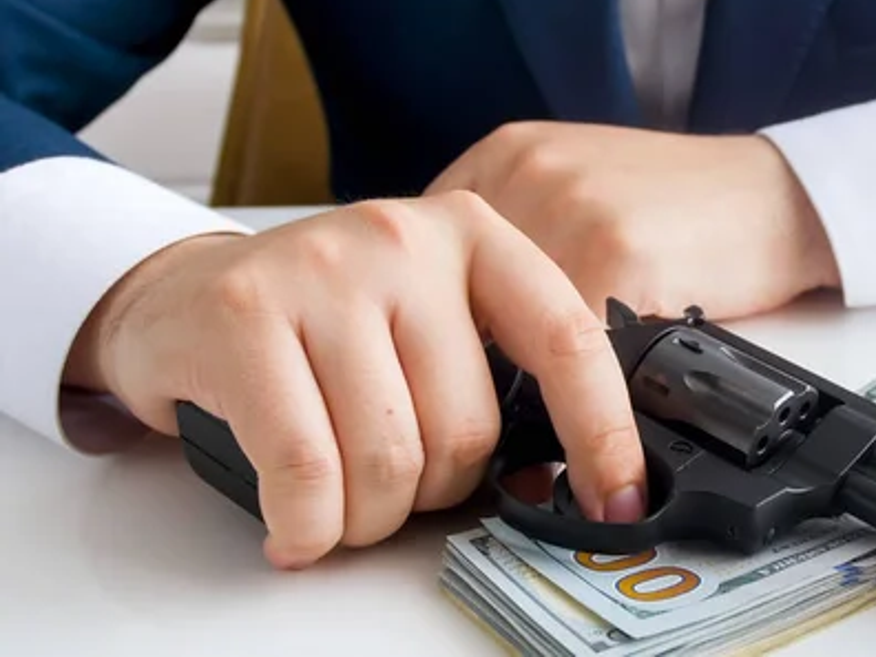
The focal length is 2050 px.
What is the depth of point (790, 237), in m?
0.53
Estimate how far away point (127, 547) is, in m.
0.43
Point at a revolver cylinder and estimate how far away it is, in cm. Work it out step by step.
Location: (720, 394)
Edge pixels: (640, 363), (799, 421)
Size in the image = √((799 - 640)² + (421 - 363)²) = 169 px
Actual size ≈ 3.5 cm
Distance from the camera = focal length · actual size / size in the image = 2050 · 3.5 / 169 = 42.5 cm
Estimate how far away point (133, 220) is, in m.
0.49
